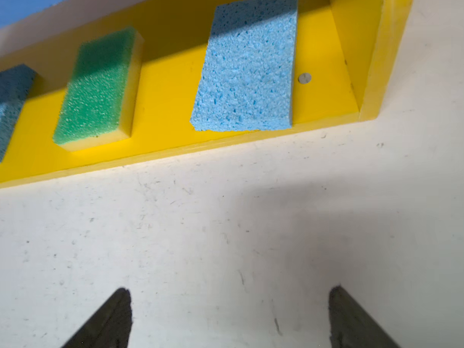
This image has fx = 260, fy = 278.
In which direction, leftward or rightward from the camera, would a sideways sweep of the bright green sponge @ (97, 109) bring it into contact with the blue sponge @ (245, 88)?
Rightward.
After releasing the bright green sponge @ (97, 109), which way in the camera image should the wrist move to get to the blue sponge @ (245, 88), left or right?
Right.
